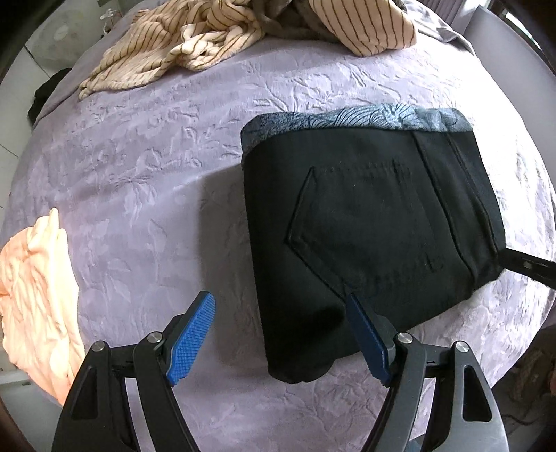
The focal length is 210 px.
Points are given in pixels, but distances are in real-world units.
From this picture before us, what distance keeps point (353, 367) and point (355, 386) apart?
0.076 feet

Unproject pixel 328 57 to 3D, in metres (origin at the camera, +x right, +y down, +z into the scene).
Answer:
(0.082, -0.295, 0.256)

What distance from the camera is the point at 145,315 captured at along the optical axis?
184 mm

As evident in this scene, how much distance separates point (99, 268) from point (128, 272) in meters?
0.05

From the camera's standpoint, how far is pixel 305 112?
22.9 cm

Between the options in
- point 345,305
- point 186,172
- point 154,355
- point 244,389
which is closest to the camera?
point 154,355

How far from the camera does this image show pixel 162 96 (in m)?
0.25

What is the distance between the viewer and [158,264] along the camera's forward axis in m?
0.20

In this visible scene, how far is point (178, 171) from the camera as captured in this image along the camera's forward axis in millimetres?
221

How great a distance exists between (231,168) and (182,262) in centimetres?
11.0

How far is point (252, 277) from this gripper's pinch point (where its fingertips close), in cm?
6.7

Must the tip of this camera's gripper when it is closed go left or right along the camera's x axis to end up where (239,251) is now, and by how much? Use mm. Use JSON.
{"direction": "left", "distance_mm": 37}

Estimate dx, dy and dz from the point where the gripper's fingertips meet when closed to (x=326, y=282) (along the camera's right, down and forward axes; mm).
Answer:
(30, -6, 2)

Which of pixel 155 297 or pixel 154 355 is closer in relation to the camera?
pixel 154 355

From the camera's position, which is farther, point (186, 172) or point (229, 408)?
point (186, 172)

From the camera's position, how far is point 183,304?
0.616 ft

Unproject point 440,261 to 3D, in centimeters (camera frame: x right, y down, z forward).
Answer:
(12.7, 2.0, 13.4)

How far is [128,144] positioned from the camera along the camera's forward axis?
0.747 feet

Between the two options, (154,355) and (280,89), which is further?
(280,89)

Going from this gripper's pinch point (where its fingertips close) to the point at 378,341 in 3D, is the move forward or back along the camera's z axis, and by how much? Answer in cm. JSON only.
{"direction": "back", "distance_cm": 6.0}

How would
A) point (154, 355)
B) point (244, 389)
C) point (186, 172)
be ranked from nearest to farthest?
point (154, 355)
point (244, 389)
point (186, 172)

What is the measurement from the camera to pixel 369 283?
0.13 meters

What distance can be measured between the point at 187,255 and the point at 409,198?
8.15 inches

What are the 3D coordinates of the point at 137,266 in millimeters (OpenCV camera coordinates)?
(-153, 32, 195)

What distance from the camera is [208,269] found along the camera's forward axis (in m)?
0.20

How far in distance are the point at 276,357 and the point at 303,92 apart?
29.1 cm

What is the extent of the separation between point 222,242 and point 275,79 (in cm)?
23.5
